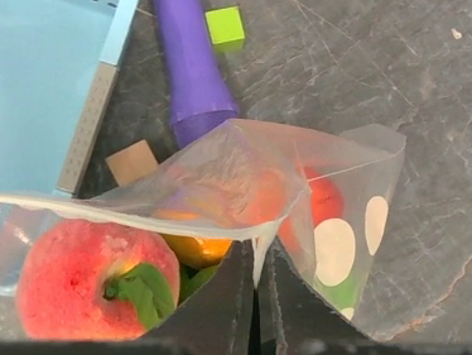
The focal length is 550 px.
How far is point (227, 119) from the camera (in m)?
0.372
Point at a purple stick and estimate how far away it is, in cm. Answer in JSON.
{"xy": [179, 18], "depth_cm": 37.9}
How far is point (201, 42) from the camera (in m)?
0.379
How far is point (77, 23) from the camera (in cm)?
40.1
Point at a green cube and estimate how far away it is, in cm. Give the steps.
Pixel: (224, 28)
Edges: (222, 8), (230, 51)
Size in pixels = √((230 - 222)² + (51 - 8)²) = 44 px
Physical size ≈ 3.1 cm
Distance = focal length × physical size / size in pixels = 550 × 3.1 / 44 = 38.8 cm
